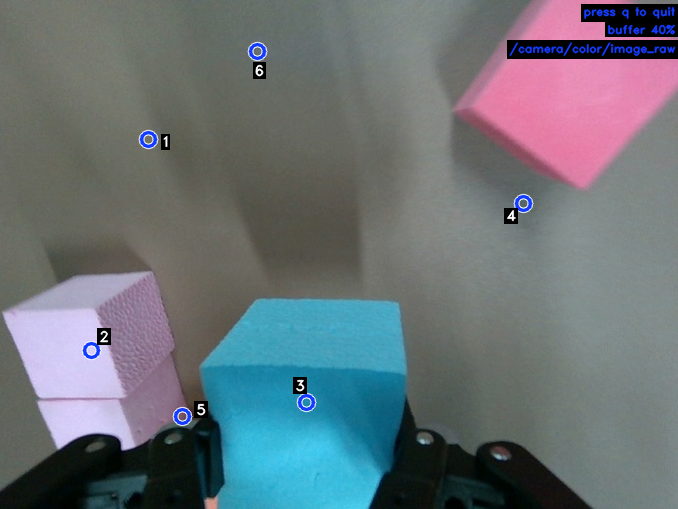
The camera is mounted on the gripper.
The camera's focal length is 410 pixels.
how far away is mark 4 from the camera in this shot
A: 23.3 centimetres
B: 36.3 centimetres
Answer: A
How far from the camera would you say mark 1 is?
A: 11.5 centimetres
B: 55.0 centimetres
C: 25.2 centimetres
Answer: C
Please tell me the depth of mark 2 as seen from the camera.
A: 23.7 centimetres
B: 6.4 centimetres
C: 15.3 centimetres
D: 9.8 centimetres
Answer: A
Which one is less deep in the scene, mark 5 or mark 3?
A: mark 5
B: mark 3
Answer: B
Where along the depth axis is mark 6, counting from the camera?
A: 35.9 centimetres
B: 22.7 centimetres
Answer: B
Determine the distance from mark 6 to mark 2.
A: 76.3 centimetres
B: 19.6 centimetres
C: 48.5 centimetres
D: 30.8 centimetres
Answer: B
